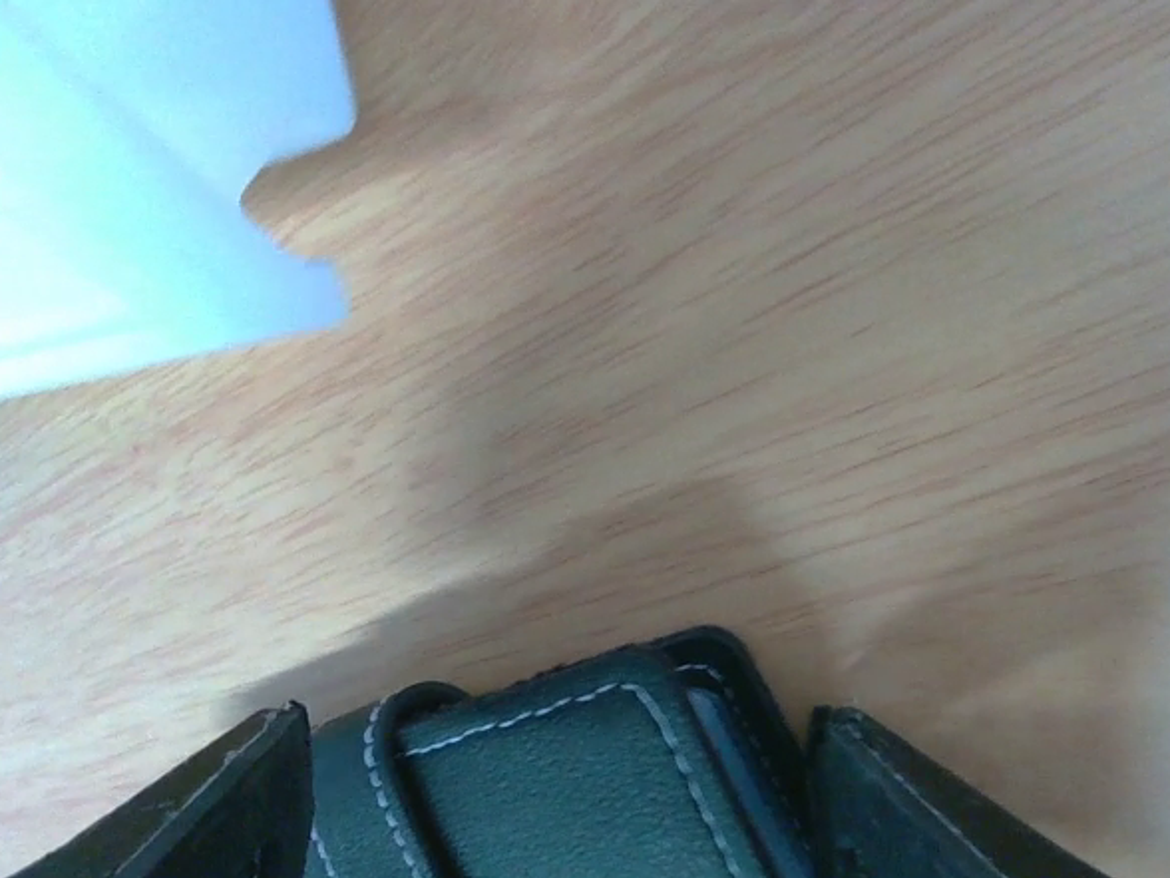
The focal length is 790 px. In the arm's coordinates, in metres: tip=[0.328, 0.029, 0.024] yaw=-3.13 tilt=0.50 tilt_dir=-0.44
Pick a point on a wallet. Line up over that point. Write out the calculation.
Wallet: pixel (623, 805)
Where the gripper would land: (558, 749)
Gap right in the image ~ 0.009 m
Gap up in the image ~ -0.002 m
Image right, in the arm's axes = (cos(yaw), sin(yaw)) = (cos(-3.13), sin(-3.13)) = (-1.000, -0.012)
Image up, in the arm's axes = (-sin(yaw), cos(yaw)) = (0.012, -1.000)
Move = gap right * image right + gap up * image up = 0.009 * (-1.000, -0.012) + (-0.002) * (0.012, -1.000) = (-0.009, 0.002) m
Target = tip + move = (0.328, 0.029) + (-0.009, 0.002) = (0.319, 0.031) m
Distance to move = sqrt((-0.009)**2 + 0.002**2) = 0.009 m
Lined up already (within 0.02 m)? 0.009 < 0.02, so yes
